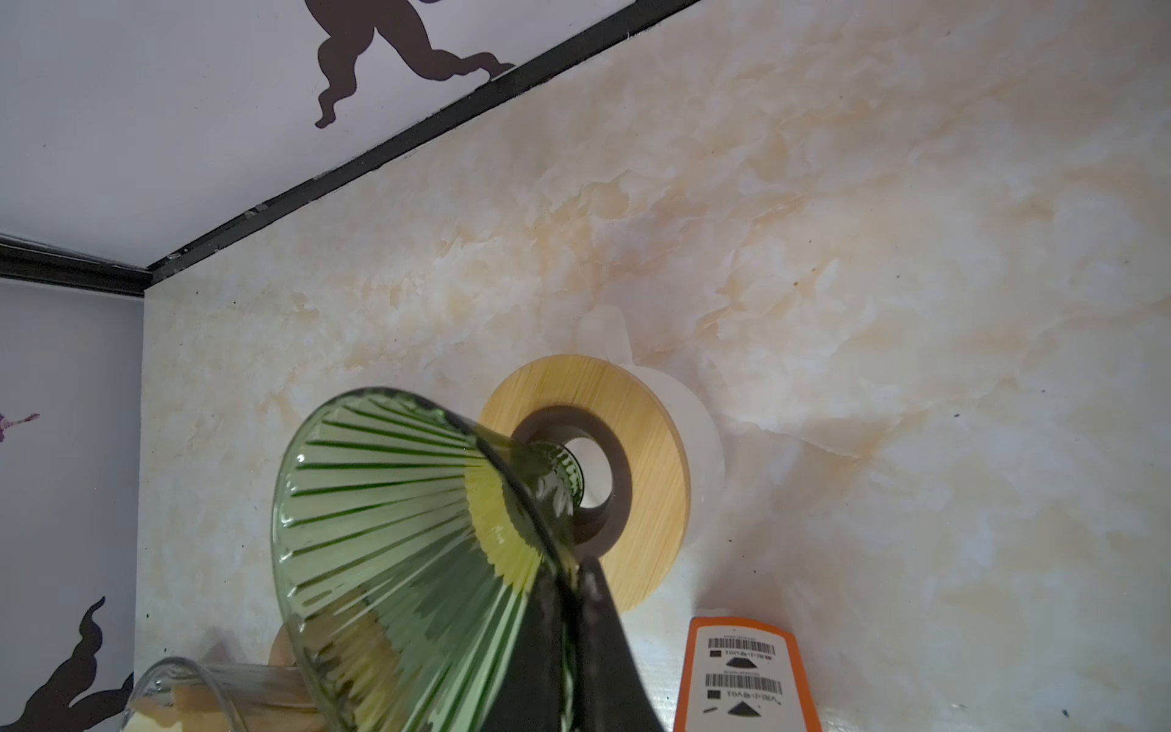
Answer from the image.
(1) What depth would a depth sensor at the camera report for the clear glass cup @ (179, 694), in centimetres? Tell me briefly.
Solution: It's about 15.0 cm away.
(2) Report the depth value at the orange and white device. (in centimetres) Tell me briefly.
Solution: It's about 17.7 cm away.
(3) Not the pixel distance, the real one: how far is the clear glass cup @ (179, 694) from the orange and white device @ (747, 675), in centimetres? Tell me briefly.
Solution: Close to 22.2 cm.
